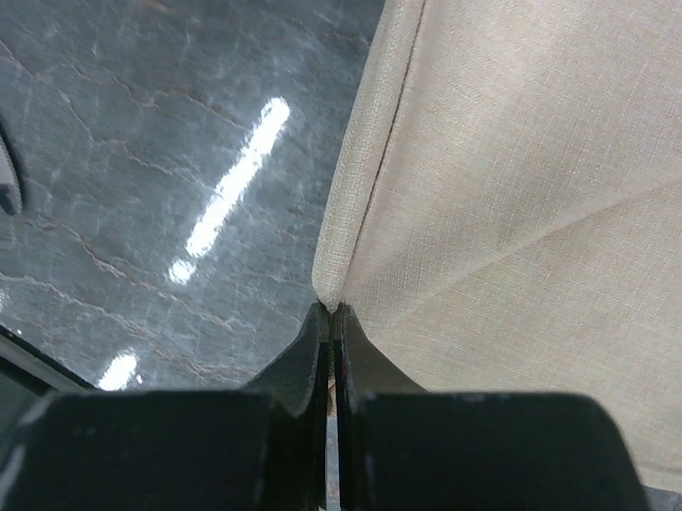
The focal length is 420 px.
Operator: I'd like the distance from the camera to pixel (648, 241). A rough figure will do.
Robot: 18 centimetres
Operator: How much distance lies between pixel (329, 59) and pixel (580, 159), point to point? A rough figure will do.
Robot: 11 centimetres
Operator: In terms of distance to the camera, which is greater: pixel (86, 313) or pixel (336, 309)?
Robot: pixel (86, 313)
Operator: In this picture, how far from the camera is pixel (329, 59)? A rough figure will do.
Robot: 18 centimetres
